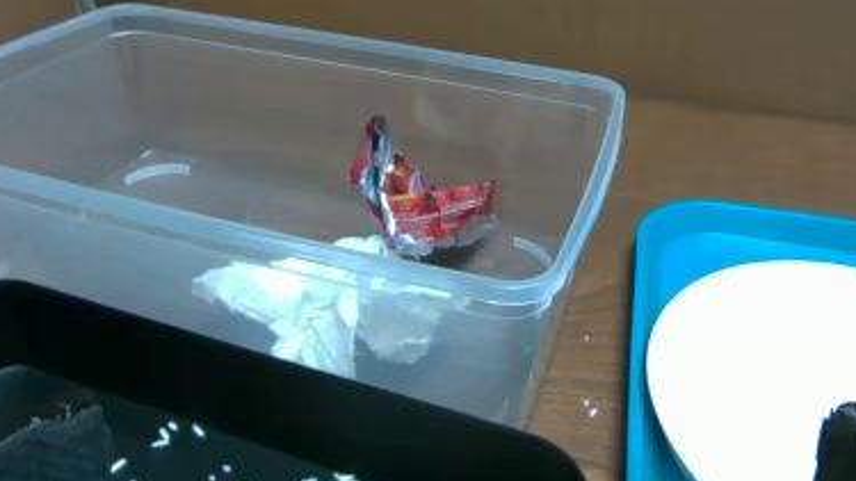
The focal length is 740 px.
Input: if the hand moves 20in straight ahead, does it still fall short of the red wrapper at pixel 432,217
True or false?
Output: false
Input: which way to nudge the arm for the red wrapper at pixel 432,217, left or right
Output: Should be left.
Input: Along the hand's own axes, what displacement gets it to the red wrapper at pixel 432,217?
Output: It's 0.6in to the left, 3.9in down and 9.0in forward in the gripper's frame.
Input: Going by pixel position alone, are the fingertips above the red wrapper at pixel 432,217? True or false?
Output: False.
